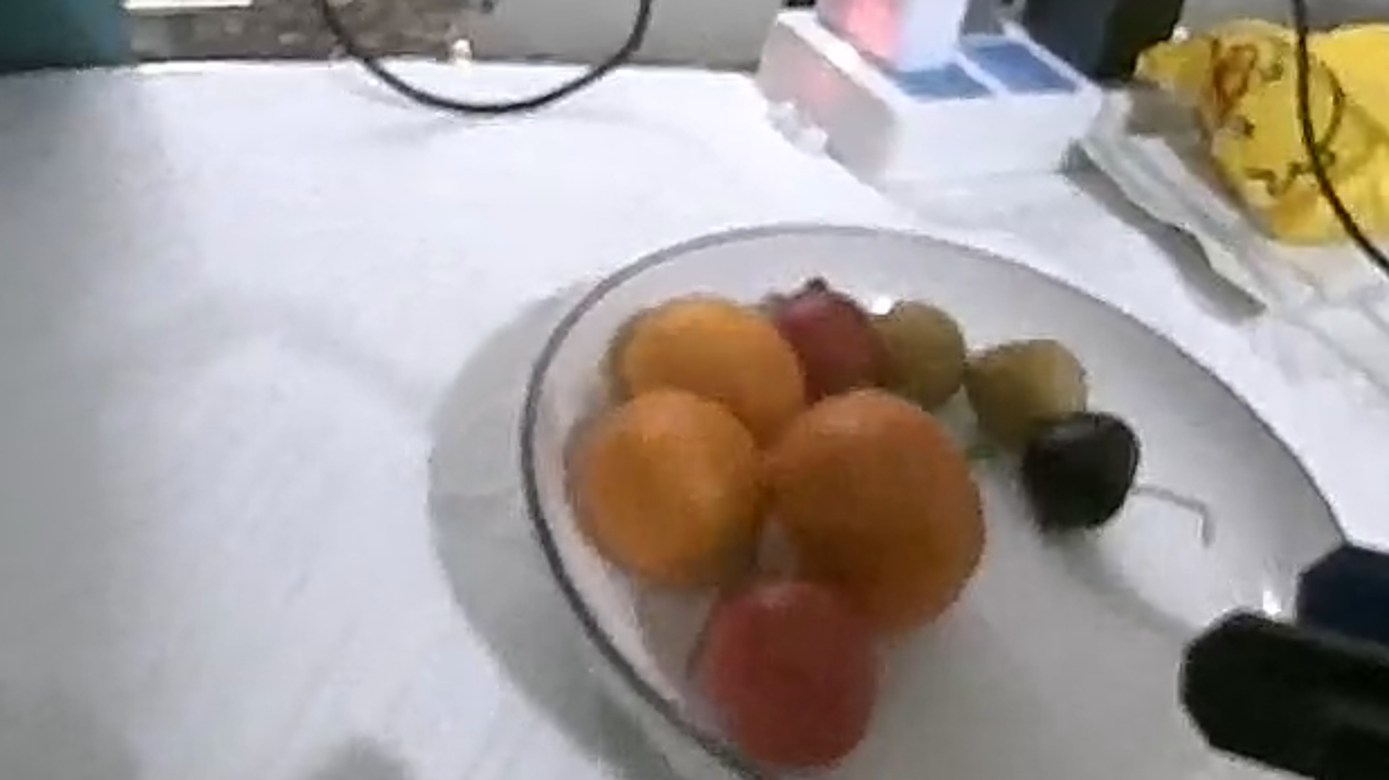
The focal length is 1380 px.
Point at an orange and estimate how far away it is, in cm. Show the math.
Pixel: (877, 506)
Opposite edges: (782, 434), (974, 572)
Span in pixels = sqrt((974 - 782)^2 + (572 - 434)^2) = 236 px
Actual span: about 4.2 cm
Depth = focal length * actual span / span in pixels = 1380 * 4.2 / 236 = 24.6 cm
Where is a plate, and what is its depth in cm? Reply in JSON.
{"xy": [1028, 740], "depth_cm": 24.9}
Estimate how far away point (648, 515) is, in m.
0.243
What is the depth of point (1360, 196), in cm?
36.3
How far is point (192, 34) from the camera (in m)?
1.587
